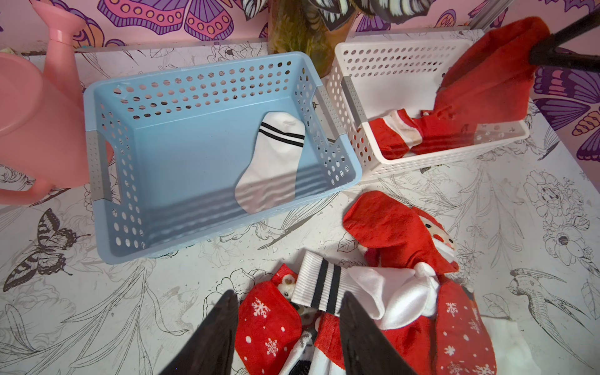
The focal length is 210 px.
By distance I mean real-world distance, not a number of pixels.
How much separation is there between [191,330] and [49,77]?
0.329 meters

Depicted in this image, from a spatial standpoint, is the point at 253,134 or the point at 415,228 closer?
the point at 415,228

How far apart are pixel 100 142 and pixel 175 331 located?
224 mm

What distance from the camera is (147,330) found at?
0.251 meters

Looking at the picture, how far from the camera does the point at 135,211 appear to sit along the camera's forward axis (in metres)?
0.267

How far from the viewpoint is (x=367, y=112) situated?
0.414 m

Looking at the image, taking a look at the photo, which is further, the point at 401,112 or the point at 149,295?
the point at 401,112

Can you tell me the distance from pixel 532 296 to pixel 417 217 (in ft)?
0.846

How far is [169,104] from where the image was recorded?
0.316 meters

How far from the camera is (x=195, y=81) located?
0.979 ft

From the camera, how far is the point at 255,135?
0.358 meters

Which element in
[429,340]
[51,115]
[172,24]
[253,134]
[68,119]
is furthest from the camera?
[172,24]

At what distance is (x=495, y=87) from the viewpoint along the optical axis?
0.748 ft

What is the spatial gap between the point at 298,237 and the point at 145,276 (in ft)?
0.672

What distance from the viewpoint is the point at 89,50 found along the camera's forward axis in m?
0.380

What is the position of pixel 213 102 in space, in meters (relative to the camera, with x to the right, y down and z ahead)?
(-0.124, -0.123, 0.343)

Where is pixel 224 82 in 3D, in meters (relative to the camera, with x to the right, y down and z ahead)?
(-0.098, -0.143, 0.320)

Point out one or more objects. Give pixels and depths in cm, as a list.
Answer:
- blue basket [195, 69]: 28.5 cm
- striped cuff [320, 286]: 26.3 cm
- bench [487, 211]: 38.6 cm
